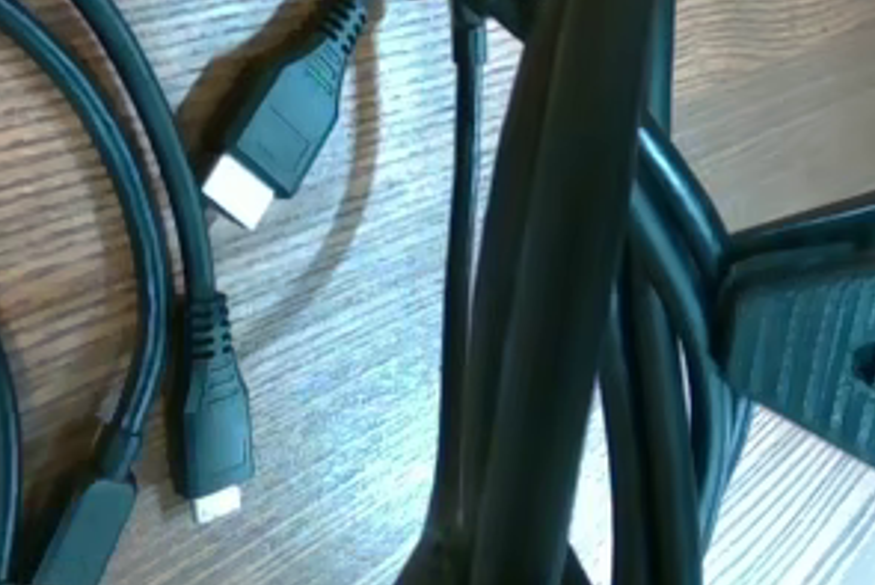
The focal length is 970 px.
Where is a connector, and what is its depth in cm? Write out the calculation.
Position in the image: (212, 432)
Opposite edges: (173, 406), (247, 406)
Size in pixels = 247 - 173 = 74 px
Real size ≈ 1.4 cm
Distance = focal length · real size / size in pixels = 970 · 1.4 / 74 = 18.4 cm
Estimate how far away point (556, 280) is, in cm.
7.5
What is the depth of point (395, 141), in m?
0.221
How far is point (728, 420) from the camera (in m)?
0.128
